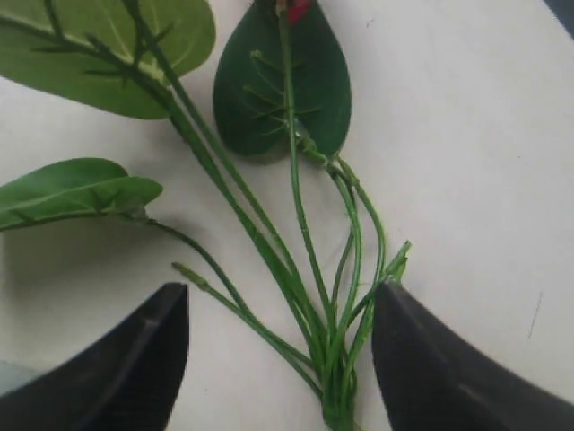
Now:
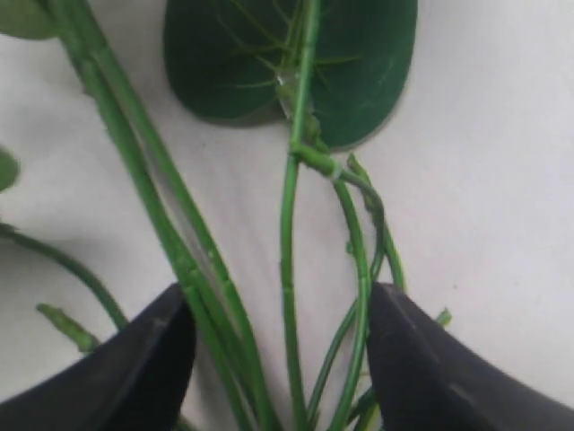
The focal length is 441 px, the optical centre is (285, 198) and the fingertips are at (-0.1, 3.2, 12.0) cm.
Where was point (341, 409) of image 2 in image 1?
[348, 305]
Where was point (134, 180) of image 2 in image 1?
[216, 185]
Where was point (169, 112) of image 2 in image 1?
[227, 152]
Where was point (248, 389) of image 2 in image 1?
[295, 295]
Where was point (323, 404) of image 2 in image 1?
[339, 300]
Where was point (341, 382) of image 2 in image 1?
[347, 288]
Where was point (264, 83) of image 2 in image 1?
[277, 129]
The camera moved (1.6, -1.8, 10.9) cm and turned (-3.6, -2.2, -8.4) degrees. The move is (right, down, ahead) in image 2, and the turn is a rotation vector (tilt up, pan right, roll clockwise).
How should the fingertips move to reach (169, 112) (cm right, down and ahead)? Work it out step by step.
Same point in image 1: (227, 152)
Lens distortion: small
Without the rotation = (227, 152) rotated by (3.6, 2.2, 8.4) degrees = (253, 117)
Shift in x = 253 - 169 = 84 px
Pixels from centre = 253 - 285 = -32 px
Depth = (focal length · move right - pixels from centre · move ahead) / shift = (441 · 1.6 - (-32) · 10.9) / 84 = (705.6 - (-348.8)) / 84 = 1054.4 / 84 = 12.6 cm
Right of the camera = (x - centre x) · depth / focal length = (169 - 285) · 12.6 / 441 = -3.3 cm
Down from the camera = (y - centre y) · depth / focal length = (112 - 198) · 12.6 / 441 = -2.5 cm
Offset = (right, down, depth) - fingertips = (-3.3, -2.5, 12.6) - (-0.1, 3.2, 12.0) = (-3.2, -5.7, 0.6) cm
Between the fingers? no
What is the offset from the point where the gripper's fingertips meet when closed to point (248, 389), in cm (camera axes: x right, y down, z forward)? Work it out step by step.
Same point in image 1: (295, 295)
Lens distortion: small
Without the rotation = (295, 295) rotated by (3.6, 2.2, 8.4) degrees = (300, 268)
Shift in y = 268 - 389 = -121 px
Pixels from centre = 268 - 198 = 70 px
Depth = (focal length · move down - pixels from centre · move ahead) / shift = (441 · (-1.8) - 70 · 10.9) / (-121) = (-793.8 - 763) / (-121) = -1556.8 / (-121) = 12.9 cm
Right of the camera = (x - centre x) · depth / focal length = (248 - 285) · 12.9 / 441 = -1.1 cm
Down from the camera = (y - centre y) · depth / focal length = (389 - 198) · 12.9 / 441 = 5.6 cm
Offset = (right, down, depth) - fingertips = (-1.1, 5.6, 12.9) - (-0.1, 3.2, 12.0) = (-1.0, 2.4, 0.9) cm
Between the fingers? no
